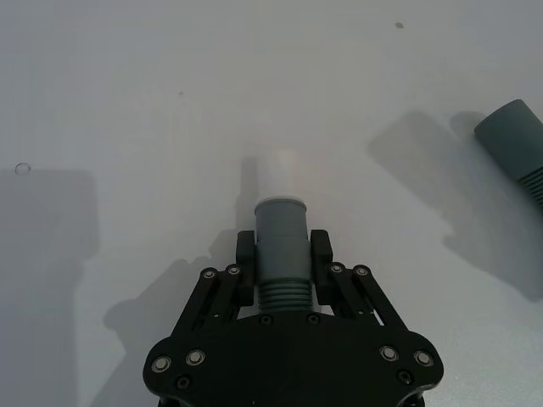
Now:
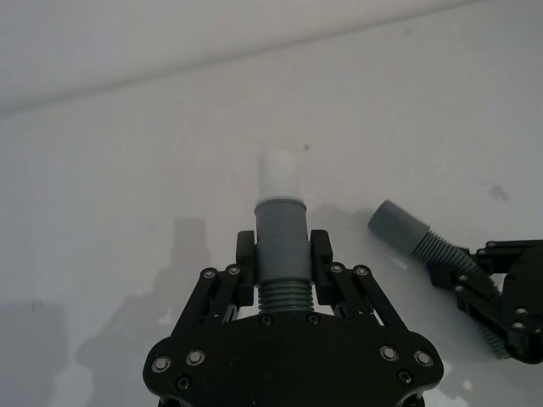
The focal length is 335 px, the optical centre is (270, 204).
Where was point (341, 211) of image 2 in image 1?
[416, 141]
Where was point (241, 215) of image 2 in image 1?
[294, 129]
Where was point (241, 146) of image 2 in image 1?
[300, 42]
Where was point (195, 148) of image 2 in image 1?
[243, 37]
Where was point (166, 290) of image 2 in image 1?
[197, 207]
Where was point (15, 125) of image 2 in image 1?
out of view
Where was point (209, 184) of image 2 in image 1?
[258, 84]
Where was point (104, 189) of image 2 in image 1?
[126, 72]
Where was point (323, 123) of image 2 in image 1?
[404, 29]
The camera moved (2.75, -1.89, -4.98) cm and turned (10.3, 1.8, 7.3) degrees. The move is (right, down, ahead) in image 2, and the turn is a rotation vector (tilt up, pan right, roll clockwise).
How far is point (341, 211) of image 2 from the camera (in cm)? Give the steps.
In image 1: (416, 141)
Lens distortion: small
Without the rotation = (416, 141) rotated by (-10.3, -1.8, -7.3) degrees = (396, 186)
Shift in x = 396 − 341 = 55 px
Pixels from centre = 396 − 270 = 126 px
Depth = (focal length × move right − pixels from centre × move ahead) / shift = (335 × 2.75 − 126 × (-4.98)) / 55 = (921.25 − (-627.48)) / 55 = 1548.73 / 55 = 28.2 cm
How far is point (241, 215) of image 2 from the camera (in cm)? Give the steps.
In image 1: (294, 129)
Lens distortion: small
Without the rotation = (294, 129) rotated by (-10.3, -1.8, -7.3) degrees = (277, 189)
Shift in x = 277 − 241 = 36 px
Pixels from centre = 277 − 270 = 7 px
Depth = (focal length × move right − pixels from centre × move ahead) / shift = (335 × 2.75 − 7 × (-4.98)) / 36 = (921.25 − (-34.86)) / 36 = 956.11 / 36 = 26.6 cm
